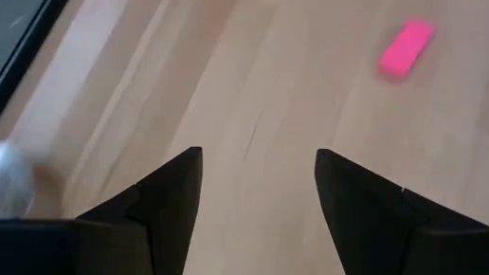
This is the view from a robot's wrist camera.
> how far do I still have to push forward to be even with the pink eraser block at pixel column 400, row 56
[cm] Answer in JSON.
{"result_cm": 15.8}
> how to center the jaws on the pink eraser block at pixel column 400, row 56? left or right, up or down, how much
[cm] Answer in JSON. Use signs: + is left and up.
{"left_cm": -13.2, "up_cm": 0.9}
